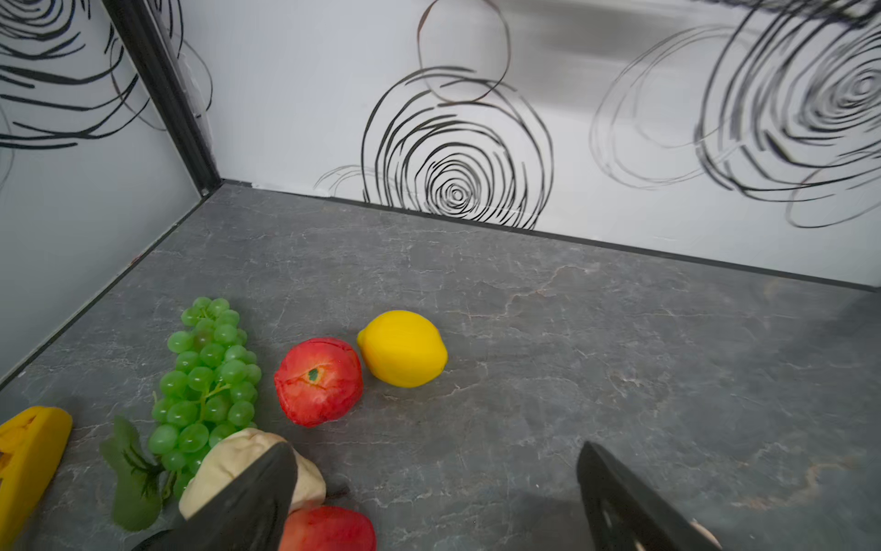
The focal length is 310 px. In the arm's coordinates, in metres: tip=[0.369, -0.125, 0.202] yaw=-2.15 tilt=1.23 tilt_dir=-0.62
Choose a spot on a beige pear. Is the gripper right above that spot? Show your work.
Beige pear: pixel (229, 460)
Spot straight below the gripper: (404, 540)
Error right in the image ≈ -0.121 m
Error up in the image ≈ 0.033 m
Image right, in the arm's axes = (cos(yaw), sin(yaw)) = (cos(-2.15), sin(-2.15)) = (-0.547, -0.837)
Image up, in the arm's axes = (-sin(yaw), cos(yaw)) = (0.837, -0.547)
Move = error right × image right + error up × image up = -0.121 × (-0.547, -0.837) + 0.033 × (0.837, -0.547) = (0.094, 0.083) m
Goal = tip + move = (0.369, -0.125) + (0.094, 0.083) = (0.463, -0.042) m
Length of the move = √(0.094² + 0.083²) = 0.125 m
Lined up (within 0.02 m)? 0.125 ≥ 0.02, so no
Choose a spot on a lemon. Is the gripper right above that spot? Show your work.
Lemon: pixel (403, 349)
Spot straight below the gripper: (404, 540)
Error right in the image ≈ -0.010 m
Error up in the image ≈ 0.125 m
Image right, in the arm's axes = (cos(yaw), sin(yaw)) = (cos(-2.15), sin(-2.15)) = (-0.547, -0.837)
Image up, in the arm's axes = (-sin(yaw), cos(yaw)) = (0.837, -0.547)
Move = error right × image right + error up × image up = -0.010 × (-0.547, -0.837) + 0.125 × (0.837, -0.547) = (0.110, -0.060) m
Goal = tip + move = (0.369, -0.125) + (0.110, -0.060) = (0.479, -0.185) m
Length of the move = √(0.110² + (-0.060)²) = 0.125 m
Lined up (within 0.02 m)? 0.125 ≥ 0.02, so no
